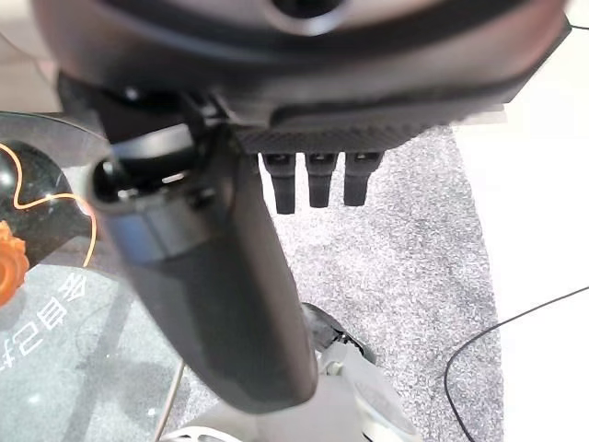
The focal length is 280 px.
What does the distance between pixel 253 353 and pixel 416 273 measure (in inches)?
21.70

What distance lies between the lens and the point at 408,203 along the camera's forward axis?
610 millimetres

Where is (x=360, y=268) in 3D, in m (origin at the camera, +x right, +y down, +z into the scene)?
(0.138, 0.081, 0.575)

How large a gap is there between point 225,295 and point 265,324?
0.02m

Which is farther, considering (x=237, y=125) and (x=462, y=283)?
(x=462, y=283)

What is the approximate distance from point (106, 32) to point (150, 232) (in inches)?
1.22

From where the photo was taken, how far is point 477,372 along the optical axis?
19.32 inches

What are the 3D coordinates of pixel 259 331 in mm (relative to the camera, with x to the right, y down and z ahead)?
(-9, 26, 71)

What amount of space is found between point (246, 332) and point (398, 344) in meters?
0.53

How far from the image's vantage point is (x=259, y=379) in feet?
0.26

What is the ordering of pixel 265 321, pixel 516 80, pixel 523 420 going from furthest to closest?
pixel 523 420
pixel 265 321
pixel 516 80

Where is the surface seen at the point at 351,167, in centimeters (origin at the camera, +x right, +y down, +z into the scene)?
(2.7, -2.9, 12.9)

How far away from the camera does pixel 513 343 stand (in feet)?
1.63

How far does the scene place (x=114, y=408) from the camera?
0.54 m

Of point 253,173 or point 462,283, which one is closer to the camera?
point 253,173

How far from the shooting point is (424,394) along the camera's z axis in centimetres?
49.0

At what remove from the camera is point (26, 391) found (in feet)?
0.89

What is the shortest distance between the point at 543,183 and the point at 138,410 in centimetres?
96.7

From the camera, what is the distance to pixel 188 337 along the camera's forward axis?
0.216 feet

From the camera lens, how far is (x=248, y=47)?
0.136ft

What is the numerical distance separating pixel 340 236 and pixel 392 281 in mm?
140

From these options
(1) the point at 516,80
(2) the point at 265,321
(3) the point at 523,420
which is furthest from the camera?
(3) the point at 523,420

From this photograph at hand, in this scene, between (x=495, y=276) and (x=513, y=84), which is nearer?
(x=513, y=84)
